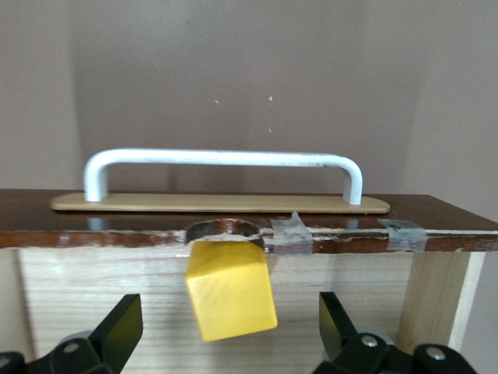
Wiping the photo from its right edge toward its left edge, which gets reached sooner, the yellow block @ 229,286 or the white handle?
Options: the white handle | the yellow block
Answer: the yellow block
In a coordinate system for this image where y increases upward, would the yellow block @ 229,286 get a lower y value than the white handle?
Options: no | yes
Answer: yes
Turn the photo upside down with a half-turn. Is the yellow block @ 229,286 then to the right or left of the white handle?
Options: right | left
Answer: left
